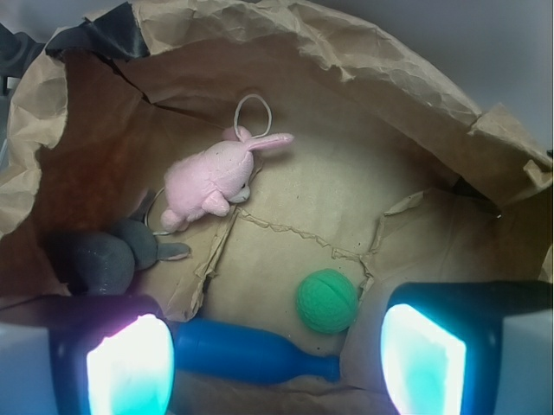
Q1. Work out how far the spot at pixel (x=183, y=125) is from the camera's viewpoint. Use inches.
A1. 9.5 in

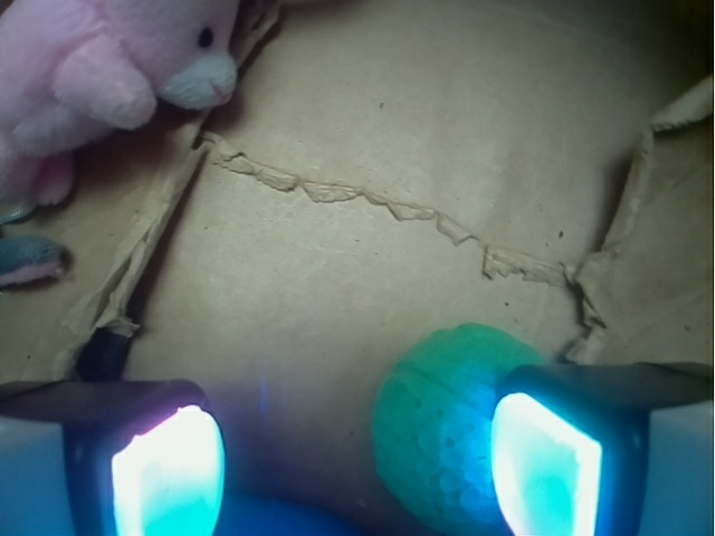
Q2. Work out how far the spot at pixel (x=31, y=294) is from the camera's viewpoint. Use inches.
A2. 3.7 in

